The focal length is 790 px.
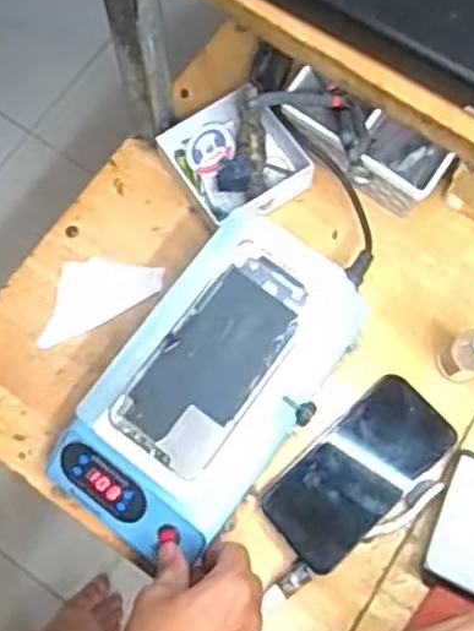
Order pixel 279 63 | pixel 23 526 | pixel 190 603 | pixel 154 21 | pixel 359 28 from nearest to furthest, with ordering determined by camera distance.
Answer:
1. pixel 359 28
2. pixel 190 603
3. pixel 154 21
4. pixel 279 63
5. pixel 23 526

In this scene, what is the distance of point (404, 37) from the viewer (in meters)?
0.30

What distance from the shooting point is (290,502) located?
0.65 m

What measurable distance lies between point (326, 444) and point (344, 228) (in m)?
0.19

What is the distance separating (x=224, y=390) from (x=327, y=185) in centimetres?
25.6

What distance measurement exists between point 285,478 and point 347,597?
100mm

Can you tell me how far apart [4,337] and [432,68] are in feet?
1.64

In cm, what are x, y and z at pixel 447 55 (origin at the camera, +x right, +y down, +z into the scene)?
(8.2, -10.1, 29.6)

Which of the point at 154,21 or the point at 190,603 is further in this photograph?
the point at 154,21

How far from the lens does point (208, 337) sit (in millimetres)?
556

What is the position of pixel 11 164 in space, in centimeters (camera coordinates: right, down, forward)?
(-43.5, -29.2, 152.8)

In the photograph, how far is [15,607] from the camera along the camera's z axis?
1301 mm

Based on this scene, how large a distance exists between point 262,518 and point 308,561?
5.1 centimetres

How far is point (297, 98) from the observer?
0.64 m

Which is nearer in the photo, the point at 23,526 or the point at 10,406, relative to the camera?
the point at 10,406

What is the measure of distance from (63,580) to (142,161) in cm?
81.7

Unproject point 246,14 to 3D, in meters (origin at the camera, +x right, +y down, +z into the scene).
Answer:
(0.004, -0.129, 0.329)

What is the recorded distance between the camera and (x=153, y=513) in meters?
0.61

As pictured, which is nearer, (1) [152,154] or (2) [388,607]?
(2) [388,607]

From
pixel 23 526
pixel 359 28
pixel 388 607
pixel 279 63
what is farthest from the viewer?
pixel 23 526

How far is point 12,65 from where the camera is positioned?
1.53 metres

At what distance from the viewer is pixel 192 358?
1.816 ft

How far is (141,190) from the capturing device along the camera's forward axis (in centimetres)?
72.6
